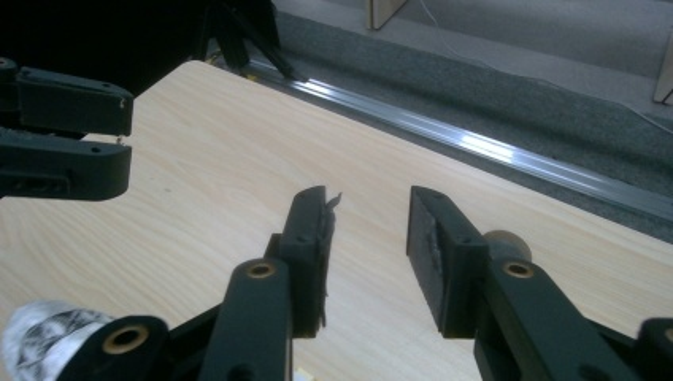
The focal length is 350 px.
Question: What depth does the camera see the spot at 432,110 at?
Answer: About 132.1 centimeters.

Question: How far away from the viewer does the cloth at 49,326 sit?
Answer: About 12.9 centimeters.

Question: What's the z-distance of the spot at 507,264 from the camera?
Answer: About 6.7 centimeters.

